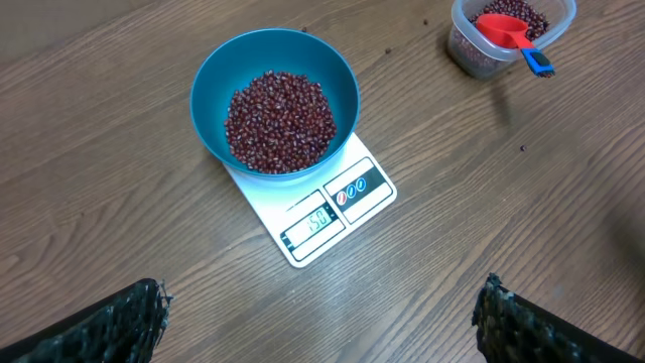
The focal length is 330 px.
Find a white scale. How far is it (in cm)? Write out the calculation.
Location: (312, 208)
Endpoints: (261, 219), (365, 147)
Span in pixels = sqrt((365 - 261)**2 + (219 - 147)**2) = 126 px
True span ~ 15.1 cm
Depth = focal length * true span / span in pixels = 330 * 15.1 / 126 = 39.5 cm
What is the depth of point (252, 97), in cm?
37.8
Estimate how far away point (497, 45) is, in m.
0.396
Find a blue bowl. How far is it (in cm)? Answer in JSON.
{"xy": [278, 49], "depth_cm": 36.9}
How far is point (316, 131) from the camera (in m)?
0.373
